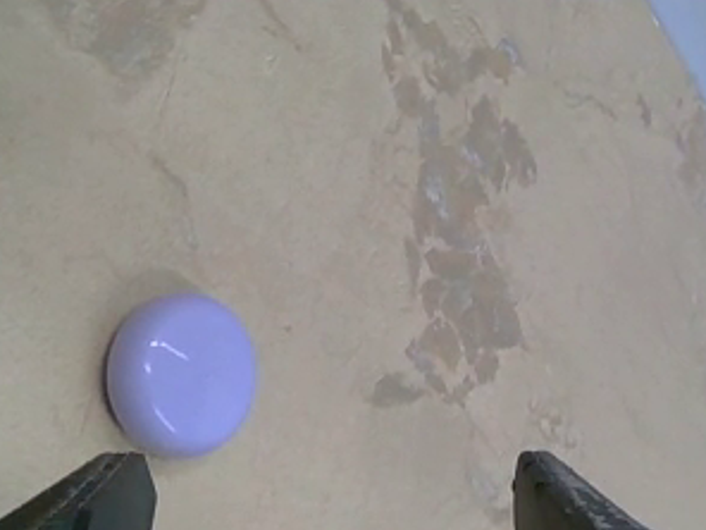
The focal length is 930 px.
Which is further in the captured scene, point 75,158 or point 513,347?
point 513,347

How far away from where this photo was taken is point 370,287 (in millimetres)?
368

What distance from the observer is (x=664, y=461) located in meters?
0.571

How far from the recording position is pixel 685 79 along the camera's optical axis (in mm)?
643

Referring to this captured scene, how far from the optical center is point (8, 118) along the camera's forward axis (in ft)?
0.845

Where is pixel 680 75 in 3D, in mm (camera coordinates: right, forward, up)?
(225, 635, 129)

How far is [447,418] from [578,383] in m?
0.122

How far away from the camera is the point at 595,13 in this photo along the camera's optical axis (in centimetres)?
54.2

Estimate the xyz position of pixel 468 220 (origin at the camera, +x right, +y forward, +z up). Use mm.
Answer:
(53, 424, 20)

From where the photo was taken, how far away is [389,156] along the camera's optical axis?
38.4 cm

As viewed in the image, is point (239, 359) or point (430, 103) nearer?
point (239, 359)

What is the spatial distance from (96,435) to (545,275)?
0.271 m

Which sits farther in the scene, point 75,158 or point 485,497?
point 485,497

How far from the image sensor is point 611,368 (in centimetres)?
52.4

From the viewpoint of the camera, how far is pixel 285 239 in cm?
33.5

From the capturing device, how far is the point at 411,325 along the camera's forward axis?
1.269 ft

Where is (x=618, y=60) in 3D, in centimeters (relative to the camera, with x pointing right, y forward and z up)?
(16.0, 56.1, 12.2)

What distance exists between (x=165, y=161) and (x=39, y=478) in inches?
4.12

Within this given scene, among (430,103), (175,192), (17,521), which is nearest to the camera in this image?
(17,521)

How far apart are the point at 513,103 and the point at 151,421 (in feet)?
0.889

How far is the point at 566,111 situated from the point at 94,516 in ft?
1.417

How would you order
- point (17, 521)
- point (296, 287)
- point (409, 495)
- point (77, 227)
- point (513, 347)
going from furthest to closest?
point (513, 347)
point (409, 495)
point (296, 287)
point (77, 227)
point (17, 521)

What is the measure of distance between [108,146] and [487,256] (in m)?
0.208
